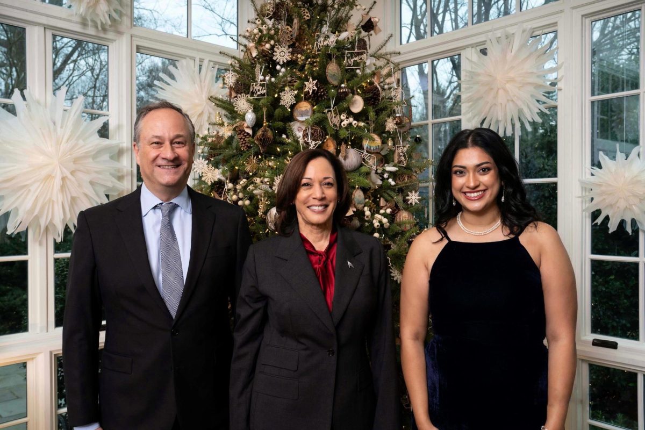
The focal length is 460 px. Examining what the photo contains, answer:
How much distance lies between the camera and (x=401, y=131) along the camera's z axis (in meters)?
2.90

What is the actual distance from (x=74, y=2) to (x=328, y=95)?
1.51 metres

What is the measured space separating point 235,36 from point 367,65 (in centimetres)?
132

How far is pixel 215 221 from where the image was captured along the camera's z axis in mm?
1710

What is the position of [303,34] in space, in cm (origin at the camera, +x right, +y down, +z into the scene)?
(-11, -105, 270)

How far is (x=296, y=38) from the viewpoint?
2.70 meters

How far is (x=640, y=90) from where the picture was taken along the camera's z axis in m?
2.47

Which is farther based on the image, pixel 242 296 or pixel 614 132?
pixel 614 132

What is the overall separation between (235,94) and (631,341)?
262cm

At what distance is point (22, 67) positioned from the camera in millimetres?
2578

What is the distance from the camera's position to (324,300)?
1573 millimetres

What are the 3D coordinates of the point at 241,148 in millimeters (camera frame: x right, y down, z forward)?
(-457, -378, 2625)

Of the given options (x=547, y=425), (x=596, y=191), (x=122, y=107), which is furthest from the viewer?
(x=122, y=107)

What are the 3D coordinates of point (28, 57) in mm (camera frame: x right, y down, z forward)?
(-1642, -880, 2590)

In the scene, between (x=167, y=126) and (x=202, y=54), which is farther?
(x=202, y=54)

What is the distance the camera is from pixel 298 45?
8.80 feet

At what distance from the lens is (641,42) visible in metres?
2.47

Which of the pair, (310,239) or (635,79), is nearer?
(310,239)

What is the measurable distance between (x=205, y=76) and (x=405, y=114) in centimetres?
141

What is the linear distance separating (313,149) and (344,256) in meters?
0.41

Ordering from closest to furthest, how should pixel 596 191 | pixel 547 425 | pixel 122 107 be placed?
1. pixel 547 425
2. pixel 596 191
3. pixel 122 107

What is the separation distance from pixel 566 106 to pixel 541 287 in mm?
1567

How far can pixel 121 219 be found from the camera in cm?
160
